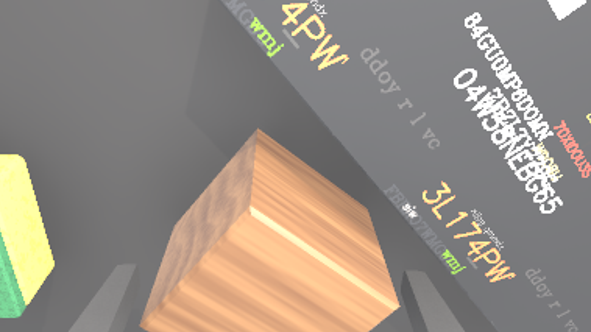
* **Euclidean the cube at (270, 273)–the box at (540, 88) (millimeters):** 95
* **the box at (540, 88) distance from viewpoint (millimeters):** 133
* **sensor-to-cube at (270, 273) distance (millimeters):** 136
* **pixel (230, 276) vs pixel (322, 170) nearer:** pixel (230, 276)
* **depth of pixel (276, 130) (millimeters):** 180
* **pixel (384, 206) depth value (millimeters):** 198
